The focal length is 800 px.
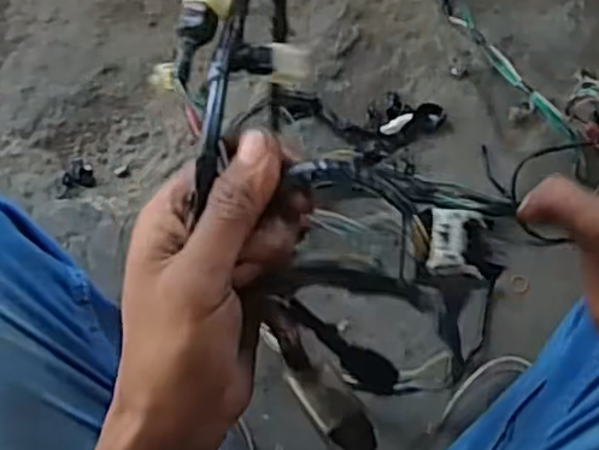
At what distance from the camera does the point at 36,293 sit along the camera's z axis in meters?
0.513

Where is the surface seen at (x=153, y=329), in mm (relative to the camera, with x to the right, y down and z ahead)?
(-57, 42, 327)

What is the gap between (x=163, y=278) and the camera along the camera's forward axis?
32.5 cm

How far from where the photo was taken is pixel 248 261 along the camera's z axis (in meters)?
0.326

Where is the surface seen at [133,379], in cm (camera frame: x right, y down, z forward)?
(-6.8, 6.4, 34.2)

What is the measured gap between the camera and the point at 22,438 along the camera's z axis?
51.5 centimetres

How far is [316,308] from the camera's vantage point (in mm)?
822

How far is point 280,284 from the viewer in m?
0.351

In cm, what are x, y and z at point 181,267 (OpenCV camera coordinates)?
(-4.6, 1.7, 32.3)

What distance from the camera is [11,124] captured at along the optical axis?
3.010 ft

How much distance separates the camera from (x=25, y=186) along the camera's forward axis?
2.954ft

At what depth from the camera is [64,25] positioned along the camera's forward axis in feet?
3.084
